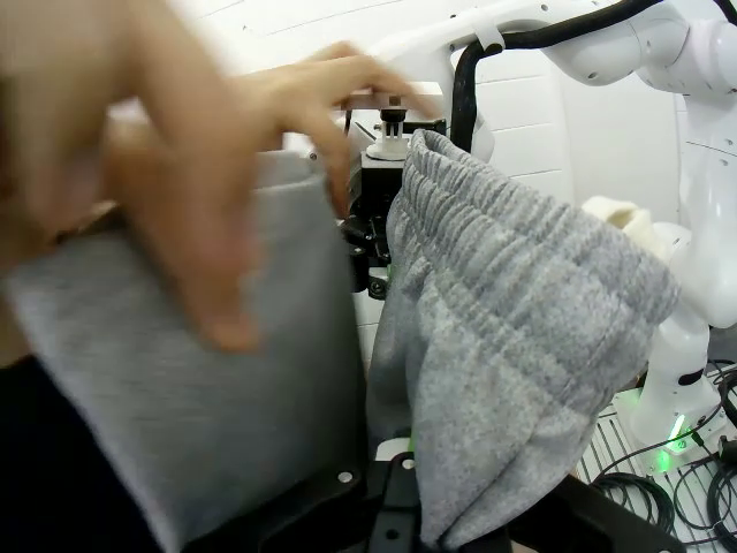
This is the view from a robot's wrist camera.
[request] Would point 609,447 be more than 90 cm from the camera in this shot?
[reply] No.
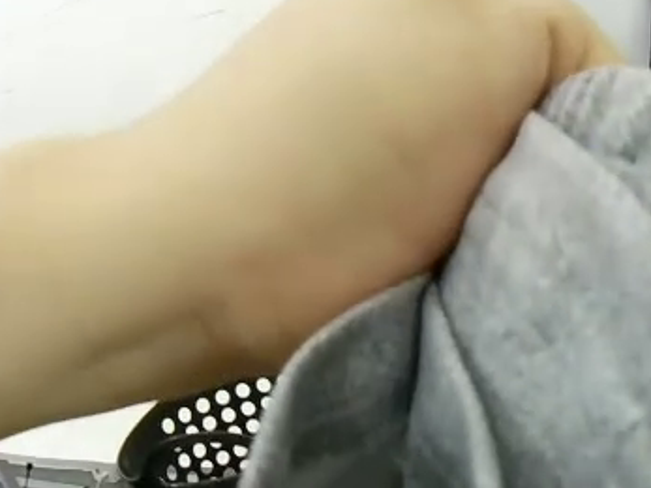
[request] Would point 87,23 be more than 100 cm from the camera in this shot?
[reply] Yes.
